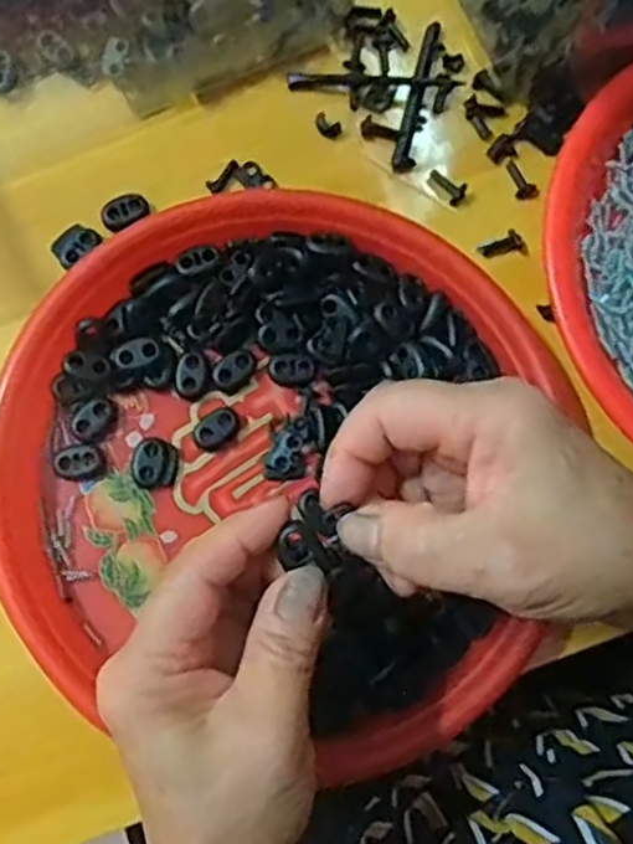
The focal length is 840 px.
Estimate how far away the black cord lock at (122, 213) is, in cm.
37.9
